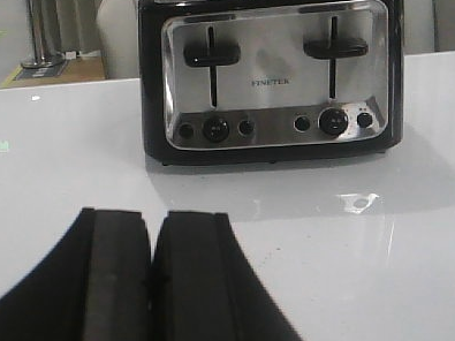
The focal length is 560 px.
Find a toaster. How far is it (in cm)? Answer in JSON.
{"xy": [271, 65], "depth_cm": 54.7}
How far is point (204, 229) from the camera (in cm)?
10.9
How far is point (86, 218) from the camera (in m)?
0.113
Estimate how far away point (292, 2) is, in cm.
52.5
